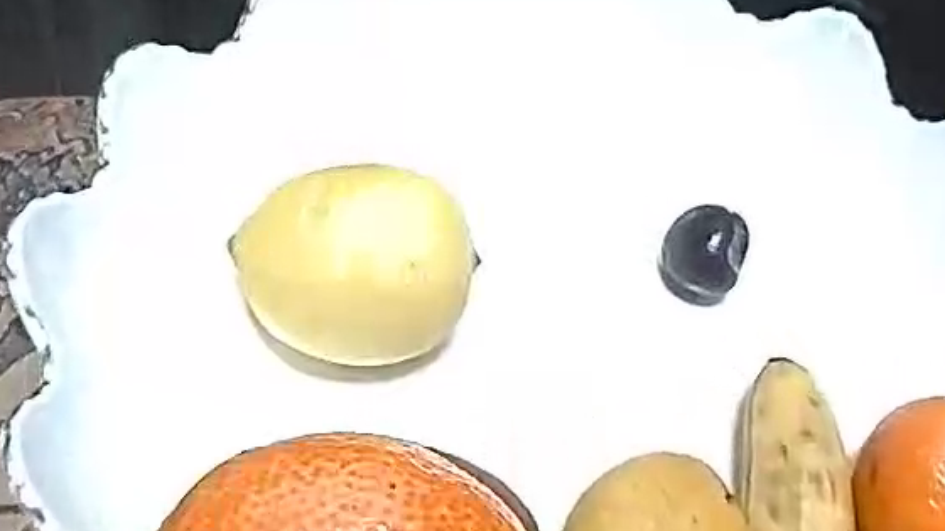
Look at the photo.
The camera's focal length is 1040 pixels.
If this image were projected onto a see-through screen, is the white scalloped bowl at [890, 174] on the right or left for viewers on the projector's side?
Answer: Right.
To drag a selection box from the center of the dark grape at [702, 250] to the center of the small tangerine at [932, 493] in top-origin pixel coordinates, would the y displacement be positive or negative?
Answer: Positive.
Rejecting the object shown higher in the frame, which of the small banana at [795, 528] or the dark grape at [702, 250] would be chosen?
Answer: The small banana.
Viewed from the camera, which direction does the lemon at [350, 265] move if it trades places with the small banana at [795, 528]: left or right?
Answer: Right.
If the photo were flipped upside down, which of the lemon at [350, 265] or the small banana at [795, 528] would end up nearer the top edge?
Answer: The small banana.
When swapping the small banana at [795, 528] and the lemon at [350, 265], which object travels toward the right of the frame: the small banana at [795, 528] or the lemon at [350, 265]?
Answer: The lemon.
